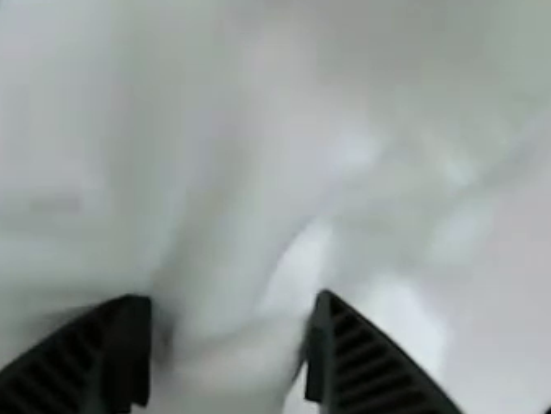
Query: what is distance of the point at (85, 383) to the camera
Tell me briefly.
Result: Approximately 134 mm.
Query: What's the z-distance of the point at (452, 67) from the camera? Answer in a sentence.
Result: I'd estimate 117 mm.
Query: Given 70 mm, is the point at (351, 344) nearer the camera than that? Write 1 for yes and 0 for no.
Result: 0
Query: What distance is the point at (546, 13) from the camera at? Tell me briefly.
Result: Depth: 112 mm.
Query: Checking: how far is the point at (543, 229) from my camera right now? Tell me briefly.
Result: Around 139 mm.
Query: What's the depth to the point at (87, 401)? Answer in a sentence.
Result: It's 130 mm away.
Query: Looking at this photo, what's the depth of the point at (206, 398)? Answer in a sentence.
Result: The camera is 170 mm from the point at (206, 398).
